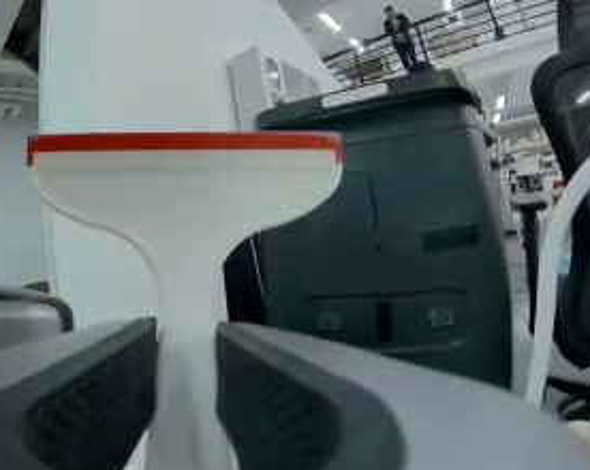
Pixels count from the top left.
What's nearer the camera in this picture, the squeegee near (182, 184) or the spot at (197, 118)?
The squeegee near (182, 184).
What distance is there between the spot at (456, 342) and the squeegee near (182, 184)? [metres]
0.71 meters.
Estimate depth: the spot at (110, 48). [metres]
0.38 meters.
depth from camera for the spot at (456, 342)
[metres]
0.66 meters.
Depth of the spot at (298, 152) from the viewer? [metres]
0.11 meters.
Estimate how far from the lens the spot at (182, 402) is. [metres]
0.11 meters.
Which lies at a shorter distance from the camera: the spot at (445, 77) or the spot at (296, 409)?
The spot at (296, 409).
